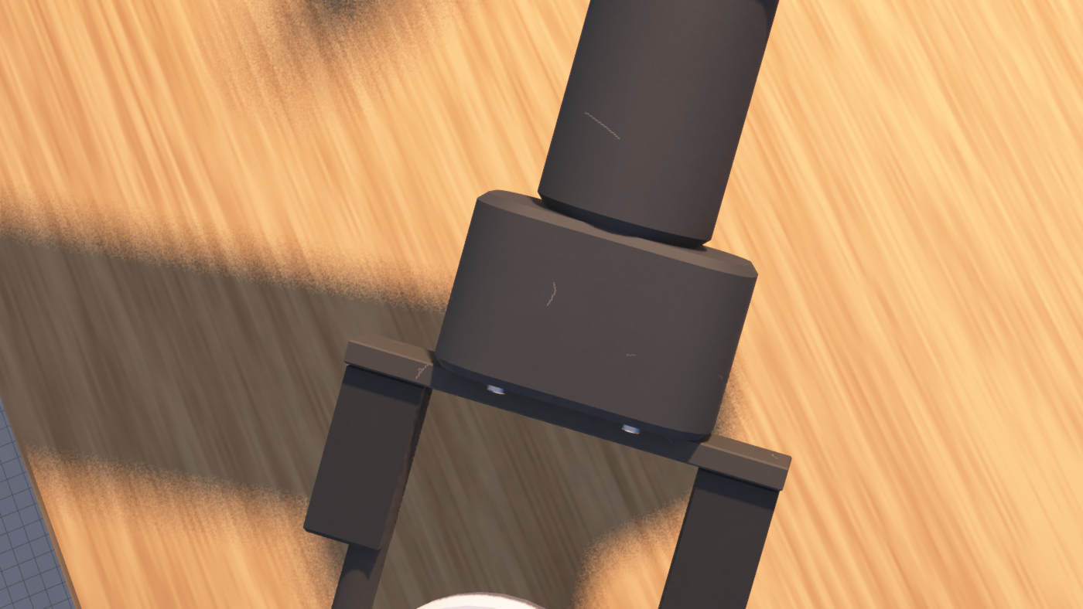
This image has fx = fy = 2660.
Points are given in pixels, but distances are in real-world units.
pixel [797, 370] ↔ pixel [325, 522] distance ... 18 cm
pixel [695, 281]-pixel [797, 370] closer to camera ... Pixel [695, 281]
pixel [293, 518] compared to pixel [757, 467], nearer ... Pixel [757, 467]
pixel [51, 202] depth value ... 82 cm
